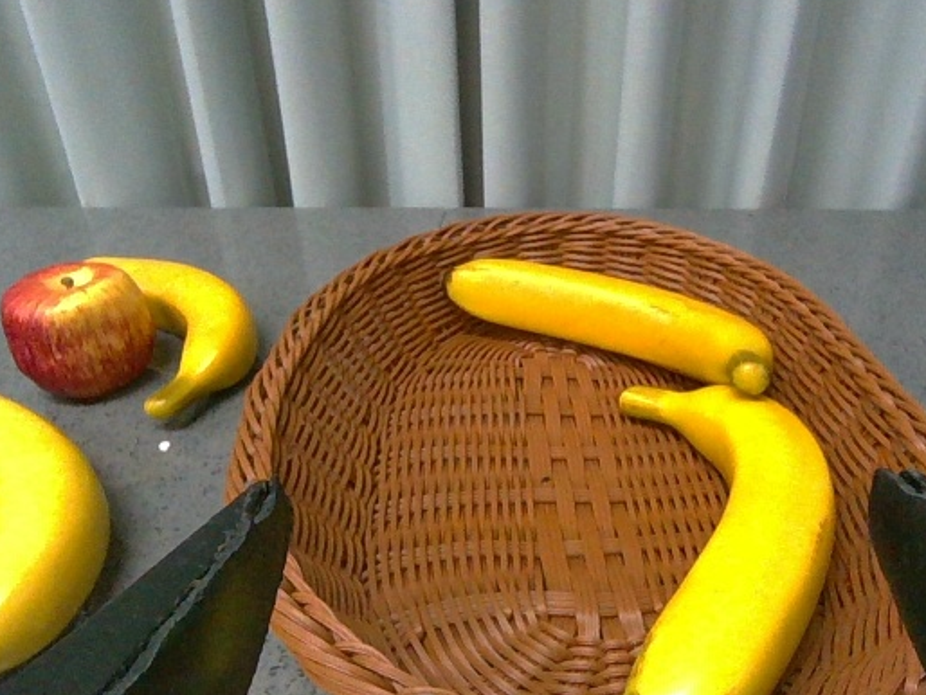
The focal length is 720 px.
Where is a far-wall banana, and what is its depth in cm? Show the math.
Location: (606, 319)
Edge pixels: (454, 270), (771, 361)
Size in the image = √((771 − 454)² + (361 − 270)²) = 330 px
Real size ≈ 17.6 cm
Distance from the camera = focal length × real size ÷ size in the image = 720 × 17.6 ÷ 330 = 38.4 cm
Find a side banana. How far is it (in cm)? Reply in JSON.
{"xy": [744, 564], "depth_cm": 23.5}
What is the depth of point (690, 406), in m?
0.330
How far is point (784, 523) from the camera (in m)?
0.250
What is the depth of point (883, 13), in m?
0.589
